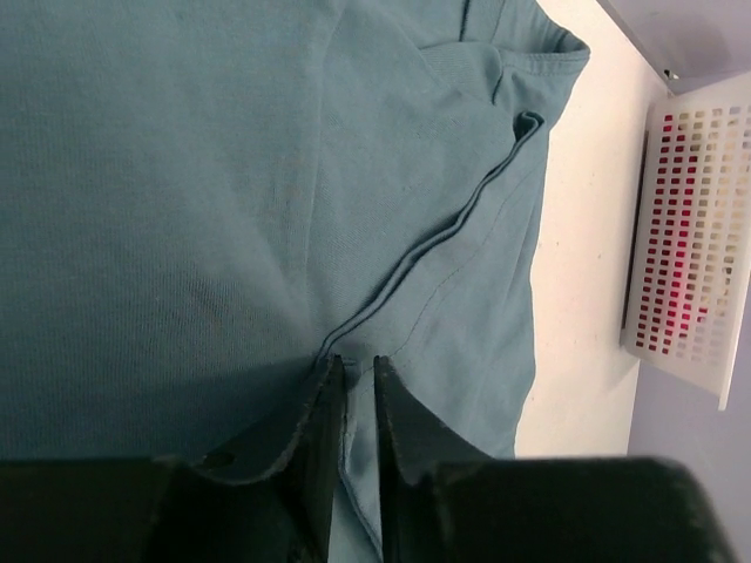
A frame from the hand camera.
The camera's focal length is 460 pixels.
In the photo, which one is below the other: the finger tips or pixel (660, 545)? Pixel (660, 545).
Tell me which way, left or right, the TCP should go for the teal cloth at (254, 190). Left.
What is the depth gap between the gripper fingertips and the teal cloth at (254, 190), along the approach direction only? 1.6 centimetres.
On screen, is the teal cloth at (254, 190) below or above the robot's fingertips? Above.
